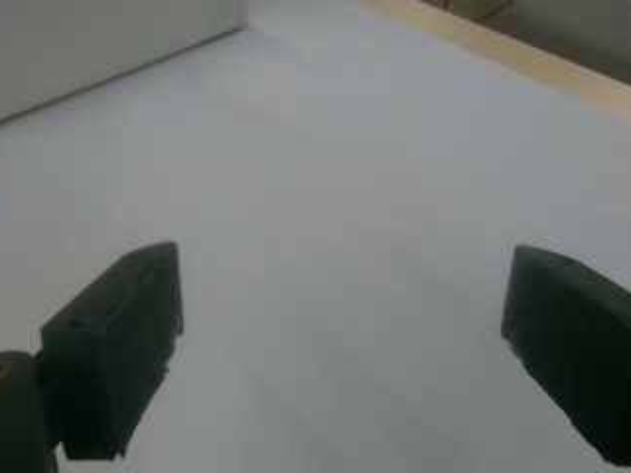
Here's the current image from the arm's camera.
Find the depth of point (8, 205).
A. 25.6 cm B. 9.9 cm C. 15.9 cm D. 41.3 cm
A. 25.6 cm
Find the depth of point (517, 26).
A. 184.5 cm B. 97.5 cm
A. 184.5 cm
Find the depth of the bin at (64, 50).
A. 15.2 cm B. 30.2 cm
B. 30.2 cm
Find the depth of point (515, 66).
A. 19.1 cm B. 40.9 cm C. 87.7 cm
B. 40.9 cm
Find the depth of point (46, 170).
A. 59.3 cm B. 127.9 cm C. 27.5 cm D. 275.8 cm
C. 27.5 cm
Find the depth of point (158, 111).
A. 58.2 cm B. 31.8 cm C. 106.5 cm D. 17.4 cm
B. 31.8 cm
